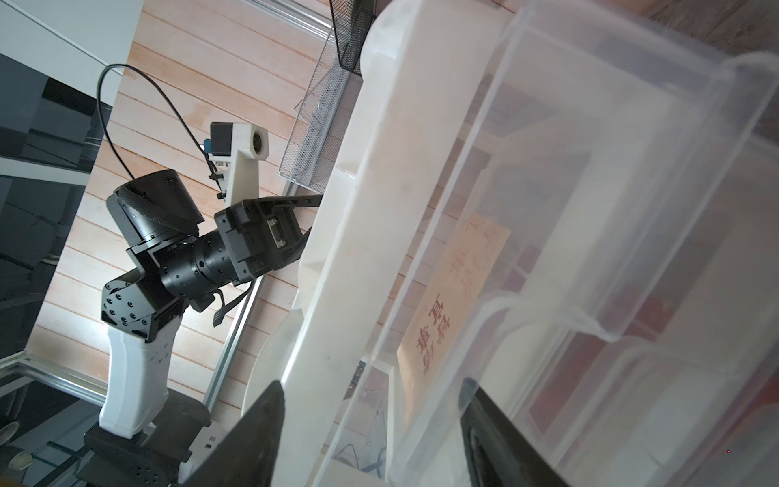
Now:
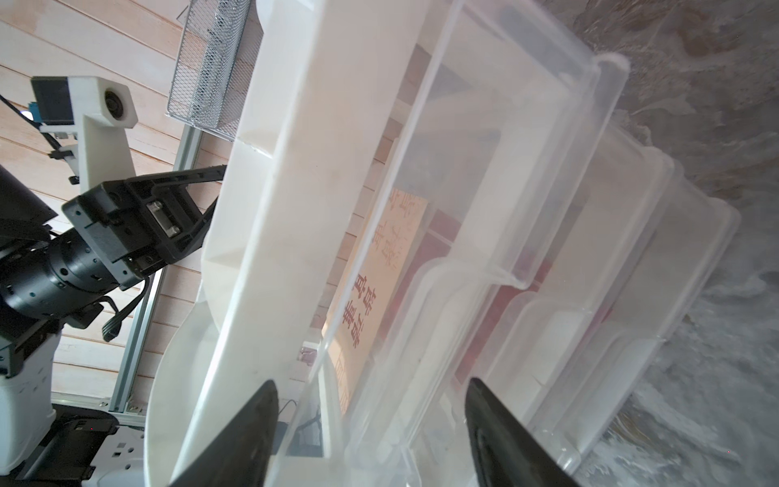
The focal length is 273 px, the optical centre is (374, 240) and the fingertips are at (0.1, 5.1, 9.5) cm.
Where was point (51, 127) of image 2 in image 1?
[215, 157]
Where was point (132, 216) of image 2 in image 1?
[255, 228]
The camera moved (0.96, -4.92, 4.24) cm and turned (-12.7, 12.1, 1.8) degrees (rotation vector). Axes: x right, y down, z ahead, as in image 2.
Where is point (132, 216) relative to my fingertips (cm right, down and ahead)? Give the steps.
In image 1: (255, 228)
Lens distortion: small
Without the rotation = (255, 228) rotated by (12.7, -12.1, -1.8) degrees = (170, 165)
Parallax in y = 165 - 216 = -51 px
Pixels from centre = 165 - 240 = -75 px
Depth = (focal length * move down - pixels from centre * move ahead) / parallax = (273 * (-4.92) - (-75) * 4.24) / (-51) = (-1343.16 - (-318)) / (-51) = -1025.16 / (-51) = 20.1 cm
Right of the camera ≈ -17.9 cm
Down from the camera ≈ -1.6 cm
Offset = (right, down, depth) - fingertips = (-17.9, -1.6, 20.1) - (0.1, 5.1, 9.5) = (-18.0, -6.7, 10.6) cm
Would closing now pinch that exact spot? no
